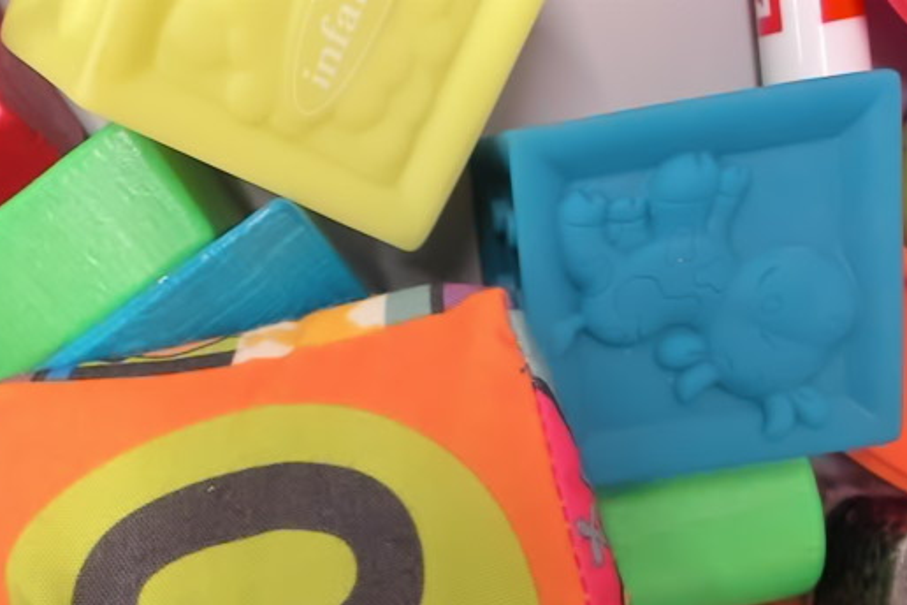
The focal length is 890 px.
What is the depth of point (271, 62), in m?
0.116
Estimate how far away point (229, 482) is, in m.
0.104
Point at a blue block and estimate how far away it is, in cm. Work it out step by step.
Position in the image: (696, 254)
Endpoints: (679, 102), (735, 465)
Size in the image = √((735 - 679)² + (465 - 102)²) = 367 px
True size ≈ 5.4 cm
Distance from the camera = focal length · true size / size in the image = 890 · 5.4 / 367 = 13.1 cm
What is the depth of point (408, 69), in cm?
12.5
